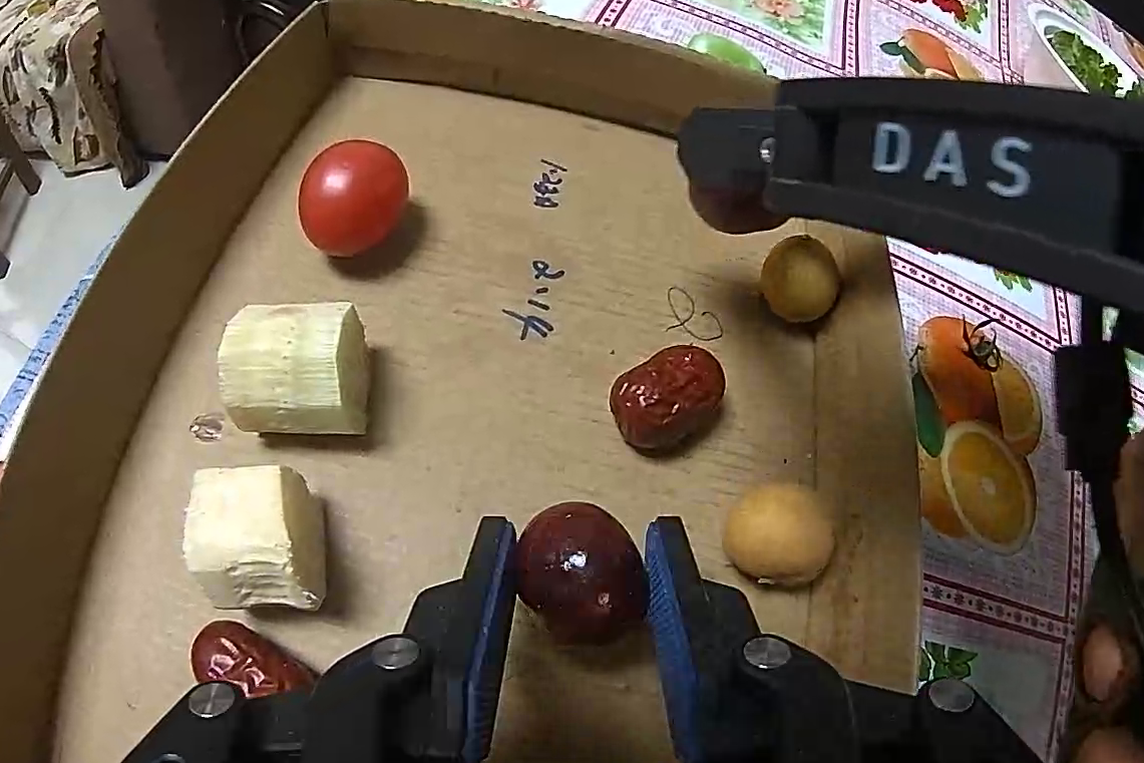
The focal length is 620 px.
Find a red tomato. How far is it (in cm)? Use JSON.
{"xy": [355, 199], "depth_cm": 15.7}
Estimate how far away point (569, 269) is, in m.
0.186
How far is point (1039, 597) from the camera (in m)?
0.158
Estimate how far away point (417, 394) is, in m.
0.160
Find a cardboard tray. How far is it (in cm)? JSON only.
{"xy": [448, 49], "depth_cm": 20.7}
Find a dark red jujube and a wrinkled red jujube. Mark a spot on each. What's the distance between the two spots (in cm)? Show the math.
Dark red jujube: pixel (584, 571), depth ≈ 11.1 cm
Wrinkled red jujube: pixel (668, 399), depth ≈ 15.1 cm
Difference across the image ≈ 3.7 cm
Depth difference = 15.1 − 11.1 = 4.0 cm
Total distance = √(difference across the image² + depth difference²) = √(3.7² + 4.0²) = 5.4 cm
